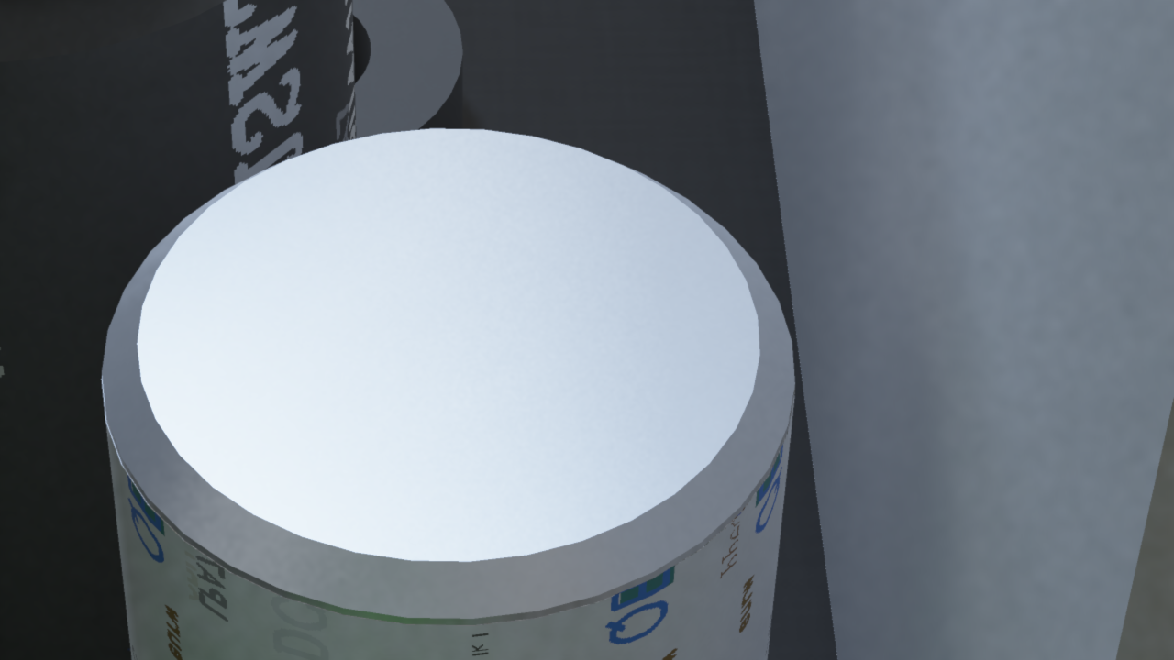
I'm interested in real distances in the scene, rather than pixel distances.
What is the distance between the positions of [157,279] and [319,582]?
0.148 ft

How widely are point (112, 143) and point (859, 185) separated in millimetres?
106

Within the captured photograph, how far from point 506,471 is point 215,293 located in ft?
0.133

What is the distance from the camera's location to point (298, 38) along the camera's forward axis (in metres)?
0.384

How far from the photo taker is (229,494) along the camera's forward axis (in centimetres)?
32.2

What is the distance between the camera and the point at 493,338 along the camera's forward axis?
13.34 inches

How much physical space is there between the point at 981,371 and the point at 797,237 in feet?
0.545

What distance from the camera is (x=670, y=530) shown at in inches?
12.70

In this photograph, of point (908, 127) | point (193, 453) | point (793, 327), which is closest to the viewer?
point (193, 453)

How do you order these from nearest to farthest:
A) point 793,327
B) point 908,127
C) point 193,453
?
point 193,453
point 908,127
point 793,327

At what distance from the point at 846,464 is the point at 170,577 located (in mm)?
135

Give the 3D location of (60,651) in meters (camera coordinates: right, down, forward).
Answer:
(-0.071, 0.043, 0.430)

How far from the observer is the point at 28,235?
0.377 meters

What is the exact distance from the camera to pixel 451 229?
35.1 cm

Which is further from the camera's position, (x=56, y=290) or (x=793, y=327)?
(x=793, y=327)

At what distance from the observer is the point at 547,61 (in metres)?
0.546

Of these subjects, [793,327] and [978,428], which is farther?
[793,327]

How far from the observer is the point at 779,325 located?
34.6cm

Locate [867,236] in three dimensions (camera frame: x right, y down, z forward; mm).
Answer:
(37, -12, 418)

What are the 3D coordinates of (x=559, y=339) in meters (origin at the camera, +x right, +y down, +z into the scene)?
(-0.003, 0.001, 0.339)

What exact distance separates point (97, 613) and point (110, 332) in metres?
0.092

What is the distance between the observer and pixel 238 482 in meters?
0.323
